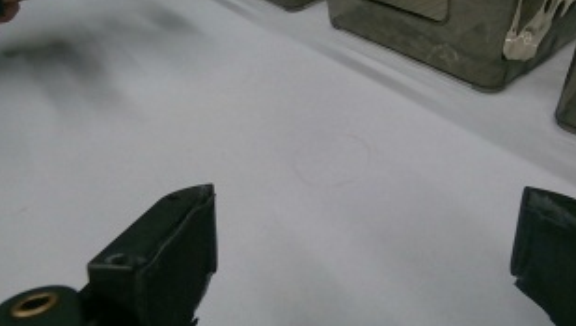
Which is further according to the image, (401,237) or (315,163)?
(315,163)

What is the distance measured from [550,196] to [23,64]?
409 millimetres

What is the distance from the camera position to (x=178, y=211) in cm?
8.2

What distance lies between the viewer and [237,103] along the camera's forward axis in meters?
0.26

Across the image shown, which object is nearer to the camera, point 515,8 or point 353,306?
point 353,306

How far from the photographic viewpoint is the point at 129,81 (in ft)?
1.01

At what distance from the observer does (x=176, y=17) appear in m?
0.38

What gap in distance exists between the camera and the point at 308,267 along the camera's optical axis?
0.16 meters

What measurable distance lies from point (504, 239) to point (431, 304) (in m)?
0.04

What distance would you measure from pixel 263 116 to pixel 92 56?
7.64 inches

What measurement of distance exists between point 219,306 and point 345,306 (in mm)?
48

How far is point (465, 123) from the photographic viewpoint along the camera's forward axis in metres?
0.20

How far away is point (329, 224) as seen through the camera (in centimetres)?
17.3

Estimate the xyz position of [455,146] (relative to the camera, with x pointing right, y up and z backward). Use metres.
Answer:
(0.082, 0.008, -0.192)

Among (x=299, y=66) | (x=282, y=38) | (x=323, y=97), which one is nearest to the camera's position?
(x=323, y=97)

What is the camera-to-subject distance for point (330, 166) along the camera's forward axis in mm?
199

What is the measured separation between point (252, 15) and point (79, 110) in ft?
0.52

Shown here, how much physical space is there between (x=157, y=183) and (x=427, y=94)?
15.6cm

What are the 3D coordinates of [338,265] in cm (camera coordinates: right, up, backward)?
(2.0, -4.0, -15.7)

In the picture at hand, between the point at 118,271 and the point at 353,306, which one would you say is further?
the point at 353,306

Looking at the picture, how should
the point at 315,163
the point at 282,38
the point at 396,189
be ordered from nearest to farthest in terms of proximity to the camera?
the point at 396,189 → the point at 315,163 → the point at 282,38

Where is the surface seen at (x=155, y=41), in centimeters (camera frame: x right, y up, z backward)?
(-10.9, 10.1, -35.2)

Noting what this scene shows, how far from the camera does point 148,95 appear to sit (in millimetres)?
287
